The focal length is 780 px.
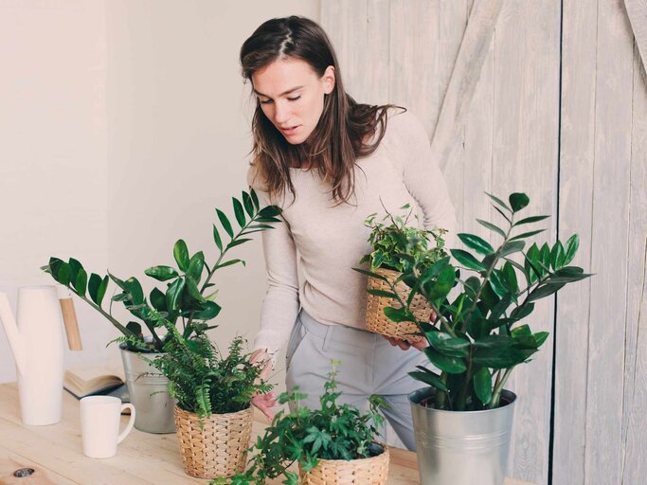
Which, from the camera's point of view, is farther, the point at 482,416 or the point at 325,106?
the point at 325,106

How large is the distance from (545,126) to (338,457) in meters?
1.63

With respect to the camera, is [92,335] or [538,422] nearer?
[538,422]

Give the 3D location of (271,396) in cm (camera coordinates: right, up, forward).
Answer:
(-11, -31, 158)

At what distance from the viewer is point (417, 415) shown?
1.30m

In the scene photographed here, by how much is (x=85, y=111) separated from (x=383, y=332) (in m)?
3.12

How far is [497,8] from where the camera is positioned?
8.48 ft

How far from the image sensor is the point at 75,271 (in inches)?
66.3

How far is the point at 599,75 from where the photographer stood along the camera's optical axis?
2.40 meters

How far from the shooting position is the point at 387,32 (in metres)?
2.92

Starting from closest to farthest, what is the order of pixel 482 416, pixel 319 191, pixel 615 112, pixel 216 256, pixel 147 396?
pixel 482 416
pixel 147 396
pixel 319 191
pixel 615 112
pixel 216 256

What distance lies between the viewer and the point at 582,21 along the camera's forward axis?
2.42 m

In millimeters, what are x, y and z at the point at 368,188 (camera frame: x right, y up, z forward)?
(113, 134, 1953)

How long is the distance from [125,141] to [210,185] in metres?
0.79

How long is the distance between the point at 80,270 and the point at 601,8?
67.6 inches

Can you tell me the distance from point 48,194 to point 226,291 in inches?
47.9

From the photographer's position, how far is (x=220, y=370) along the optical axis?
1.47 meters

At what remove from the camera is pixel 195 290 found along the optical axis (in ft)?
5.29

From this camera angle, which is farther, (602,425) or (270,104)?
(602,425)

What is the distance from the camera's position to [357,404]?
2.05 m

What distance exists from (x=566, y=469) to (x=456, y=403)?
1450 mm

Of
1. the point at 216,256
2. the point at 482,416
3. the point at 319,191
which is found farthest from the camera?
the point at 216,256

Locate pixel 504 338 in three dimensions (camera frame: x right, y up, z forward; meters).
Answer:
(0.27, -0.14, 1.18)
